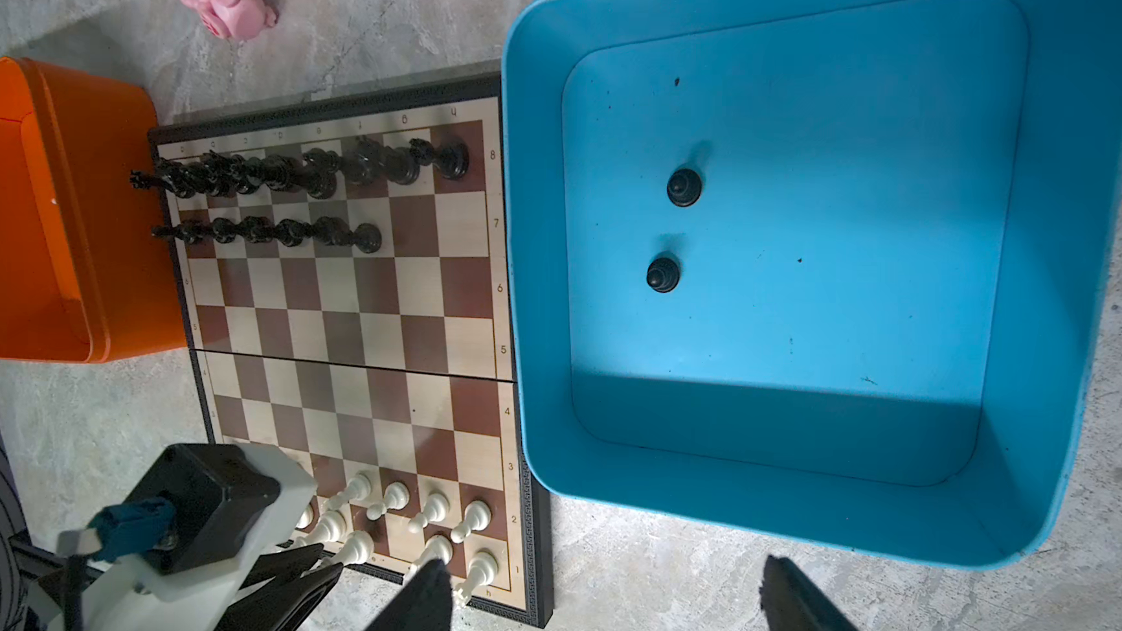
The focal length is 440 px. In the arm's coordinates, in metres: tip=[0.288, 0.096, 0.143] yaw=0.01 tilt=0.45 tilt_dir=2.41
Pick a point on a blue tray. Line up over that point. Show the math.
Blue tray: at (1075, 288)
Where the gripper would land: (690, 396)
Gap right in the picture ≈ 0.117 m
Gap up in the picture ≈ 0.056 m
Picture right, in the arm's axes = (cos(yaw), sin(yaw)) = (cos(0.01), sin(0.01)) = (1.000, 0.010)
Picture up, in the arm's axes = (-sin(yaw), cos(yaw)) = (-0.010, 1.000)
Move = gap right × picture right + gap up × picture up = 0.117 × (1.000, 0.010) + 0.056 × (-0.010, 1.000) = (0.116, 0.057) m
Target = tip + move = (0.288, 0.096) + (0.116, 0.057) = (0.404, 0.153) m
Length of the move = √(0.116² + 0.057²) = 0.129 m
Lined up before moving (within 0.02 m)? 0.129 ≥ 0.02, so no
